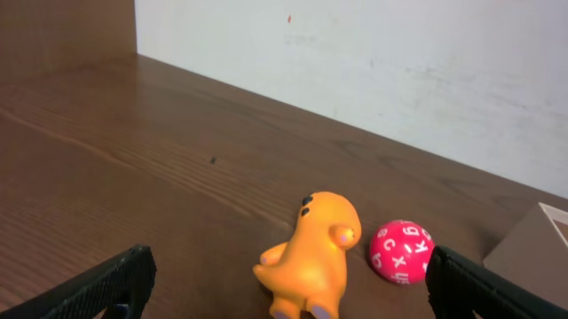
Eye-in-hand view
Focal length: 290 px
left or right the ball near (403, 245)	right
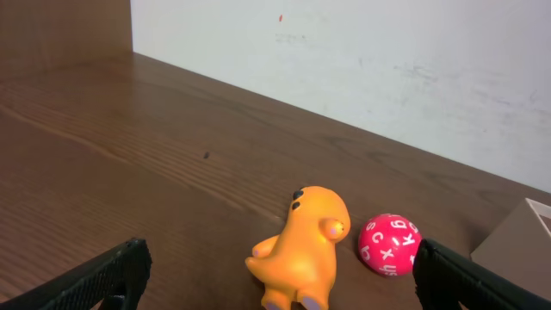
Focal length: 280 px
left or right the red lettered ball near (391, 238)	right
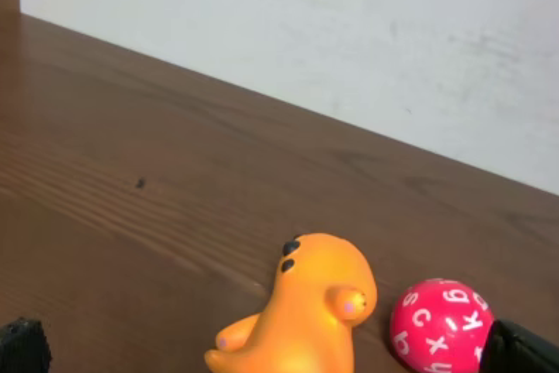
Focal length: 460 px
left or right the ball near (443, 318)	right
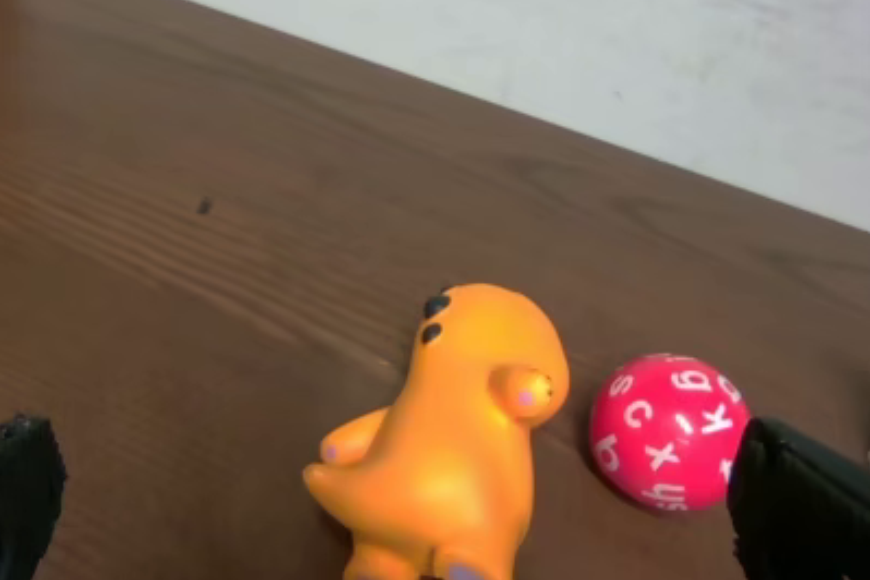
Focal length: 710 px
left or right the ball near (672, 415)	right
